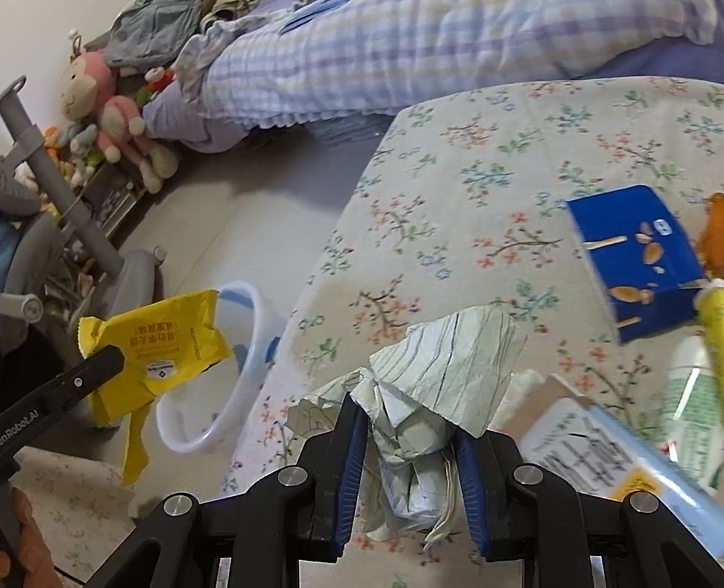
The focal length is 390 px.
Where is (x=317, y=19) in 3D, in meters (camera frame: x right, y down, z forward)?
(-0.096, -0.494, 0.567)

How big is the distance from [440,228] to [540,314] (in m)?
0.108

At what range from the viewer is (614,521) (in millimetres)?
56

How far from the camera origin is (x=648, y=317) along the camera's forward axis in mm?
175

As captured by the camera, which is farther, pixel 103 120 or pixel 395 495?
pixel 103 120

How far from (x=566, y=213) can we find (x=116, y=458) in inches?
43.10

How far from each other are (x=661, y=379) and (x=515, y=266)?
12.3cm

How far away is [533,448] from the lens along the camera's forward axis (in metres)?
0.149

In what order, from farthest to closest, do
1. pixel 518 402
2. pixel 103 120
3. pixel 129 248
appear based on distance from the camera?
pixel 129 248 → pixel 103 120 → pixel 518 402

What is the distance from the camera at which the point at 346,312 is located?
0.294 metres

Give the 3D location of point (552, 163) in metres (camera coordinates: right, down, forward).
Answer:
(0.154, -0.110, 0.279)

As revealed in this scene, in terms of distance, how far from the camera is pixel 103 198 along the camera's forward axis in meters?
1.399

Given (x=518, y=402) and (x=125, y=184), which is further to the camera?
(x=125, y=184)

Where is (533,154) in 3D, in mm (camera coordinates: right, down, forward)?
(143, -121, 292)

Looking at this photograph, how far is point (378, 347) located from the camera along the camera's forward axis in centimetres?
26.1

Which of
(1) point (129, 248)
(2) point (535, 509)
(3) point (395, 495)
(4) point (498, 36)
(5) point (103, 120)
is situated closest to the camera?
(2) point (535, 509)

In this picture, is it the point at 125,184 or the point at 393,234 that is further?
the point at 125,184

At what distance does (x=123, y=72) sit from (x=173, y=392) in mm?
1452

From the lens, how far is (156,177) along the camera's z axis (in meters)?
1.442

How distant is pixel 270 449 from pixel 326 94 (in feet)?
1.903

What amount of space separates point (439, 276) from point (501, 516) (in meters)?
0.216

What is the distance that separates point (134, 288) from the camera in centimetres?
98.1

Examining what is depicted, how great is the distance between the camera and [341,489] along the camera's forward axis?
0.247ft
